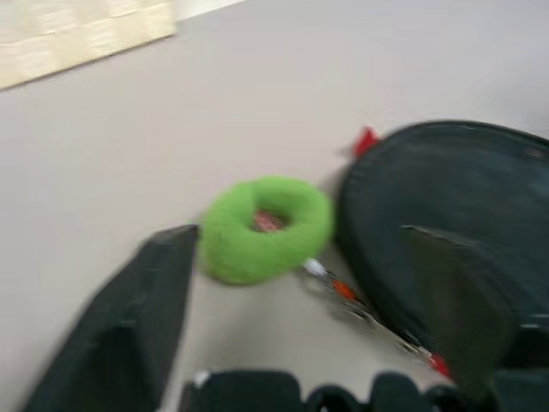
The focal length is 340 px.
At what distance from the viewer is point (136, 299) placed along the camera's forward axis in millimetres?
64

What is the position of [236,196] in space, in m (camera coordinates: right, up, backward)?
(-0.019, 0.007, -0.180)

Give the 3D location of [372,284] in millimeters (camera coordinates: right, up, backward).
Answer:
(47, -36, -159)

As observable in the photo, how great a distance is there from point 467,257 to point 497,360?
0.021 m

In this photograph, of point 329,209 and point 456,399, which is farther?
point 329,209

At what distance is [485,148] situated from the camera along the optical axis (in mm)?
230

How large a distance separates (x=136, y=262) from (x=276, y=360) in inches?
3.85

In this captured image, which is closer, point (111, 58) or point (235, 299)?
point (235, 299)

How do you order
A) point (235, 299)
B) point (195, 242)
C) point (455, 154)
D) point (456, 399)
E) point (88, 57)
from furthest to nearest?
point (88, 57)
point (455, 154)
point (235, 299)
point (195, 242)
point (456, 399)

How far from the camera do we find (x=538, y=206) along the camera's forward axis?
0.197 meters

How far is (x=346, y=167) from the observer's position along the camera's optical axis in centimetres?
23.3

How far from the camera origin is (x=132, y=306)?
0.062m

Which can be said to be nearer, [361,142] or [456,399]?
[456,399]

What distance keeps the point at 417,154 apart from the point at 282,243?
0.398ft

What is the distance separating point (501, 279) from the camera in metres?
0.067

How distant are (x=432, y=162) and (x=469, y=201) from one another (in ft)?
0.115

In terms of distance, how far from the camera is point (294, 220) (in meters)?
0.179

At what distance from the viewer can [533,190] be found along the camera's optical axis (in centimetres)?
20.6

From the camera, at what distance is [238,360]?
145 millimetres

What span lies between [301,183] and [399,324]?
0.287 feet

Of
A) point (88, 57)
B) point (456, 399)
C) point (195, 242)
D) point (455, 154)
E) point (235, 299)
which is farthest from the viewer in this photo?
point (88, 57)

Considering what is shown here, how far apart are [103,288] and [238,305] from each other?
0.106 m

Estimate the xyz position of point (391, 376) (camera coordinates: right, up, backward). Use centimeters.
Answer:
(2.3, -3.2, -6.4)
